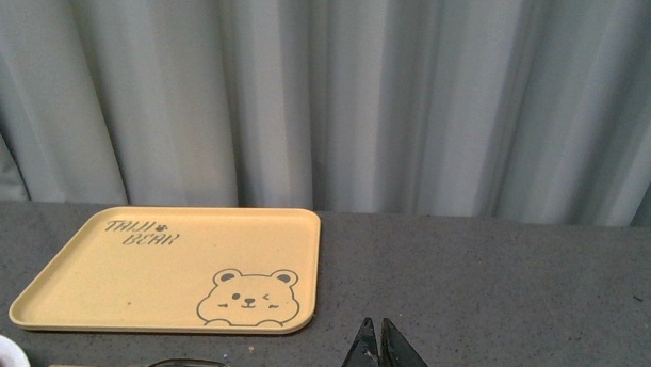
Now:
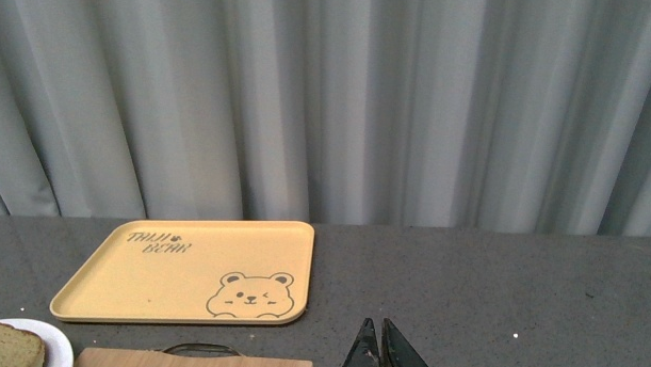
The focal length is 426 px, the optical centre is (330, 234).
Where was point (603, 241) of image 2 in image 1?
[644, 234]
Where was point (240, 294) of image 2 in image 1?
[236, 296]
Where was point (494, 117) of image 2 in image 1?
[527, 92]
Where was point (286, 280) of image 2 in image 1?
[289, 278]
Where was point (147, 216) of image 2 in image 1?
[129, 201]
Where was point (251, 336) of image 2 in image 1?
[251, 348]
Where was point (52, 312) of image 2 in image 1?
[12, 318]
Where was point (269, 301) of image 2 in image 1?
[270, 304]
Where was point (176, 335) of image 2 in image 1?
[161, 347]
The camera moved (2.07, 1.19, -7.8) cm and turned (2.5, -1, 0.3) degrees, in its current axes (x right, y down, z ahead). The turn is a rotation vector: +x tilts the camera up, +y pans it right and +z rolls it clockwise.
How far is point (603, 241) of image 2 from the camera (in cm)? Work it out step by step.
Match in image 1: (644, 234)
Lens distortion: small
Without the rotation = (644, 234) rotated by (-2.5, 1, -0.3) degrees = (656, 251)
Shift in x = 656 - 603 = 53 px
Pixels from centre = 656 - 330 = 326 px
Depth = (focal length * move right - pixels from centre * move ahead) / shift = (426 * 2.07 - 326 * (-7.8)) / 53 = (881.82 - (-2542.8)) / 53 = 3424.62 / 53 = 64.6 cm
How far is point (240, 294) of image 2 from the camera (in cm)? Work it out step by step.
Match in image 1: (236, 296)
Lens distortion: small
Without the rotation = (236, 296) rotated by (-2.5, 1, -0.3) degrees = (243, 315)
Shift in y = 315 - 294 = 21 px
Pixels from centre = 315 - 234 = 81 px
Depth = (focal length * move down - pixels from centre * move ahead) / shift = (426 * 1.19 - 81 * (-7.8)) / 21 = (506.94 - (-631.8)) / 21 = 1138.74 / 21 = 54.2 cm
